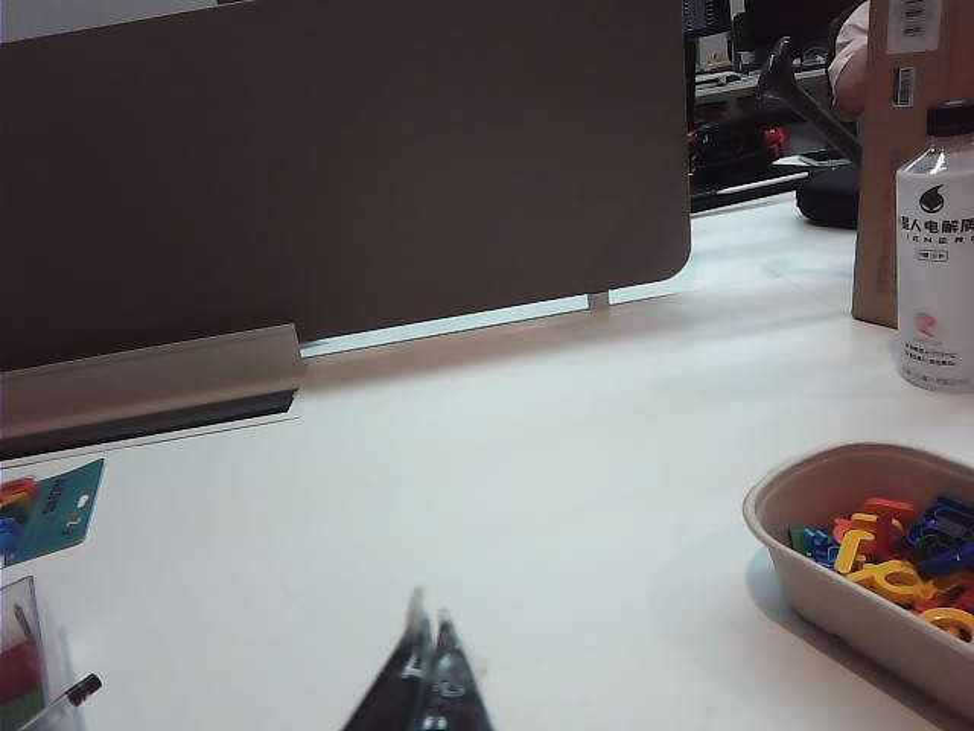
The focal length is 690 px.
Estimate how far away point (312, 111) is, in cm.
64.7
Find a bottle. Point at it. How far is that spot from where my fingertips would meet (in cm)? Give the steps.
Where the fingertips would meet: at (431, 633), depth ≈ 9.6 cm
Bottle: at (935, 252), depth ≈ 44.6 cm
Ahead = object depth − fingertip depth = 44.6 − 9.6 = 35.0 cm
Right of the fingertips ≈ 29.1 cm
Down from the fingertips ≈ -10.9 cm
Distance = √(ahead² + right² + down²) = √(35.0² + 29.1² + (-10.9)²) = 46.8 cm
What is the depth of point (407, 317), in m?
0.737
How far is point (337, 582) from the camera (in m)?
0.395
